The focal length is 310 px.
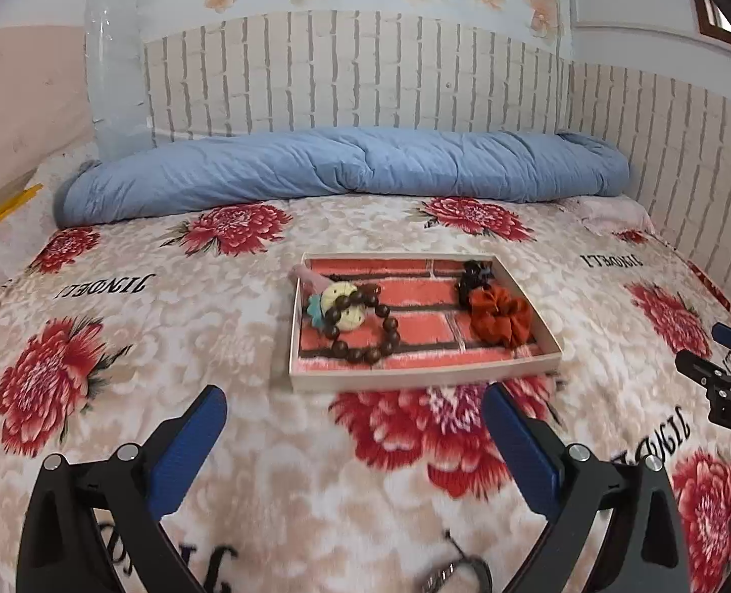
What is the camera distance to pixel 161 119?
0.874 m

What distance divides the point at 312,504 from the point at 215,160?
817 mm

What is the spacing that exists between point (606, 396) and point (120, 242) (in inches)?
39.74

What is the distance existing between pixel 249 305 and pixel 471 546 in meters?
0.400

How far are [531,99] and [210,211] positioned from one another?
4.474 ft

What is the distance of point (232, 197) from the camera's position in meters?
0.721

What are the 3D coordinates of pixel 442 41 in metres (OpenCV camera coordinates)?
(0.311, -0.986, 0.878)

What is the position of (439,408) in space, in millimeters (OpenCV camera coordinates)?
(78, 116, 305)

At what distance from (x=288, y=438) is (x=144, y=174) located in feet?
2.697

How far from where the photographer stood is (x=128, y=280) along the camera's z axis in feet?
1.523

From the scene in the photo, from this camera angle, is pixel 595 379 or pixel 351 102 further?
pixel 351 102

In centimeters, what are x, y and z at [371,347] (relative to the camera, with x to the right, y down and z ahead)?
(0.7, 6.0, 36.5)

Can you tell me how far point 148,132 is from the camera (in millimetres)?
876

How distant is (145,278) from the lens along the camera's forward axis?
47.1 centimetres

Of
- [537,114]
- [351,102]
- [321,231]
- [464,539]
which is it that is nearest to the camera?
[464,539]

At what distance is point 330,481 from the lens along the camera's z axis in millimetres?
240

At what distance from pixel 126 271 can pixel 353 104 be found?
3.123ft

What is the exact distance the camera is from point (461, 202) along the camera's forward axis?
810 millimetres

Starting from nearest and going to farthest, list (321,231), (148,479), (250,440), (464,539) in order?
1. (148,479)
2. (464,539)
3. (250,440)
4. (321,231)

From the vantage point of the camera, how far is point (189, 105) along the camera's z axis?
0.875 metres

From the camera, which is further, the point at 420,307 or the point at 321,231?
the point at 321,231

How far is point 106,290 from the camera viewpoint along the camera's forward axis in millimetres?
433

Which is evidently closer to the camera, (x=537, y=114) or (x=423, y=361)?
(x=423, y=361)
